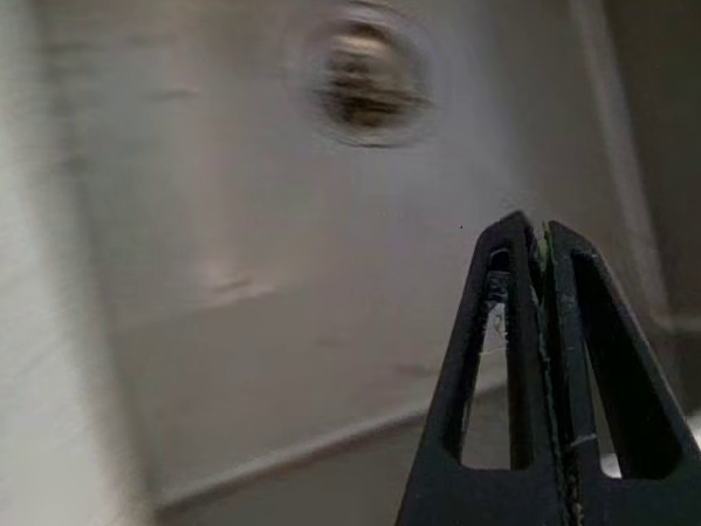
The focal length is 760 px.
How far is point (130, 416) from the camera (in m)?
0.46
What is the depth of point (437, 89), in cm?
58.9
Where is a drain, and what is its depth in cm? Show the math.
Location: (365, 74)
Endpoints: (365, 2), (365, 145)
Apparent span = 145 − 2 = 143 px
Actual span ≈ 11.2 cm
Distance from the camera = focal length × actual span ÷ apparent span = 760 × 11.2 ÷ 143 = 59.5 cm
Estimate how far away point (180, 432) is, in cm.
46.8
